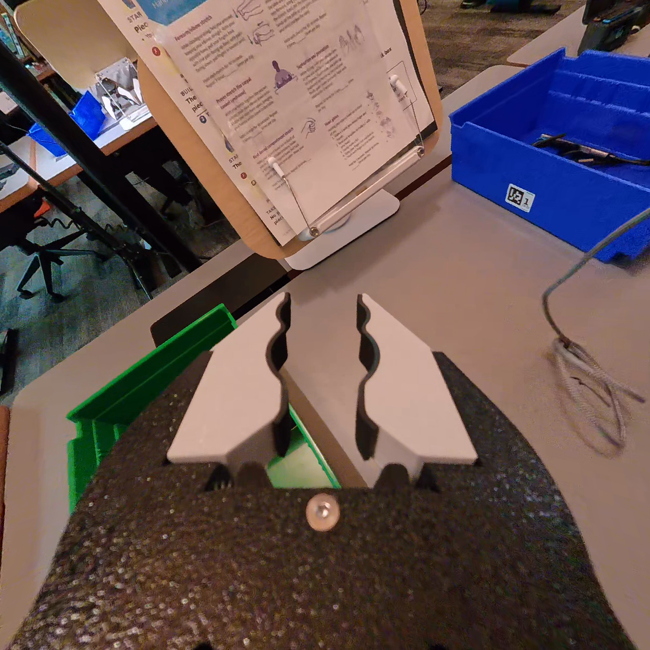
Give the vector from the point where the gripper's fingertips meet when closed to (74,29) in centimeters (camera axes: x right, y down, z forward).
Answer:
(-86.8, -101.1, 79.3)

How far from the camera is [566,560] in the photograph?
47 mm

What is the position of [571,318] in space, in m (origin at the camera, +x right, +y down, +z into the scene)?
(0.286, -0.008, 0.317)

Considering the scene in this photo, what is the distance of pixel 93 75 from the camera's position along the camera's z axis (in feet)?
3.49

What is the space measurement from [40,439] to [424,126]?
745mm

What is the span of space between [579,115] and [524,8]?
323.6 cm

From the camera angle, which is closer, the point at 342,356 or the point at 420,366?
the point at 420,366

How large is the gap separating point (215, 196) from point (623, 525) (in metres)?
0.49

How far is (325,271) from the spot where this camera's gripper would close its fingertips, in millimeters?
308

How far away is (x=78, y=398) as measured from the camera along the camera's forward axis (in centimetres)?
45.3

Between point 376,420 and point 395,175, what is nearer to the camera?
point 376,420

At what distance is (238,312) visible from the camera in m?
0.46

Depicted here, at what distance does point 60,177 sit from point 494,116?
153.2 centimetres

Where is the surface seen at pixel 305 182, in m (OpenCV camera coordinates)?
(-0.024, -0.175, 0.336)

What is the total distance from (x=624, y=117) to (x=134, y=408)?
78.2 centimetres

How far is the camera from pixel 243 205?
1.054 feet

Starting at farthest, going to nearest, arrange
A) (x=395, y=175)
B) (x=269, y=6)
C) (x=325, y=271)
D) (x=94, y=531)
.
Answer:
1. (x=325, y=271)
2. (x=395, y=175)
3. (x=269, y=6)
4. (x=94, y=531)

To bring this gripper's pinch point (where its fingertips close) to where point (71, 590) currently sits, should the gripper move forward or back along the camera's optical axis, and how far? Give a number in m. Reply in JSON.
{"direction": "back", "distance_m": 0.109}

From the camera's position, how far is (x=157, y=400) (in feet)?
0.25

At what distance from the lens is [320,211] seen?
34.8cm

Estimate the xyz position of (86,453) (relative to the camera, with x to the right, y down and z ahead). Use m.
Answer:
(-0.256, 0.138, 0.292)

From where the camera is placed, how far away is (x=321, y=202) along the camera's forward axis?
0.35 m

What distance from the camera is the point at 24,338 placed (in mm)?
1837

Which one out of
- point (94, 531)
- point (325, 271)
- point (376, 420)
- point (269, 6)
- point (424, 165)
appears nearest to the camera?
point (94, 531)

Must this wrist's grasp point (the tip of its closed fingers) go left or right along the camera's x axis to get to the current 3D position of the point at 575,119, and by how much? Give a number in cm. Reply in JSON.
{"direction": "right", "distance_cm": 40.2}

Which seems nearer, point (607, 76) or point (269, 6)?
point (269, 6)

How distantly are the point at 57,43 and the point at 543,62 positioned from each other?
149.0 cm
